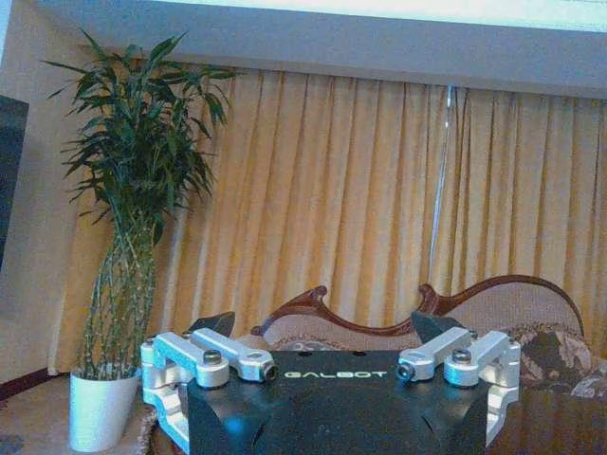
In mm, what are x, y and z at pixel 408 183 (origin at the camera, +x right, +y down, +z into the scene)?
(707, -337, 2558)

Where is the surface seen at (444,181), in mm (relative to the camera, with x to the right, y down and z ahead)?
(951, -349, 2547)

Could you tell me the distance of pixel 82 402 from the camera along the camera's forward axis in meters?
1.773

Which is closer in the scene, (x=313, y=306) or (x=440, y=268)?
(x=313, y=306)

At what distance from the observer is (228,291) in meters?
2.593

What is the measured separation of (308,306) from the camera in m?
2.002

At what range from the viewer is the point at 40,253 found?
2385 mm

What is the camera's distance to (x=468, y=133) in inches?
102.20

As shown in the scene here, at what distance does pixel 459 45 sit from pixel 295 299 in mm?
1647

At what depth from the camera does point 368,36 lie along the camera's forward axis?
2.033 m

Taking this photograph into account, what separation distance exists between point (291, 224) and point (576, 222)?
192.8 cm

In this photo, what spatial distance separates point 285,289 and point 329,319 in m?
0.631

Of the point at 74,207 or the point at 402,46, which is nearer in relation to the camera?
the point at 402,46

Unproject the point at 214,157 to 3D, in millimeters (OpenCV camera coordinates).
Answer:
(-643, -533, 2656)

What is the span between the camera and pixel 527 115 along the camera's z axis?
259.0 centimetres

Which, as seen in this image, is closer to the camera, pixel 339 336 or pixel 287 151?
pixel 339 336

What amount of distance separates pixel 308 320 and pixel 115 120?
142.1cm

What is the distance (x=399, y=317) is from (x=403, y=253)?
0.421 m

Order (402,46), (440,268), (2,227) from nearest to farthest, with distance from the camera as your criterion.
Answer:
(2,227), (402,46), (440,268)

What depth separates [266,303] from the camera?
8.377 ft

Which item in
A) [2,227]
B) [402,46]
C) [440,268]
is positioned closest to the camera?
[2,227]

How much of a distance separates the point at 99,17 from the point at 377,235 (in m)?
2.148

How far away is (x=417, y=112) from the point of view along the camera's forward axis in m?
2.607
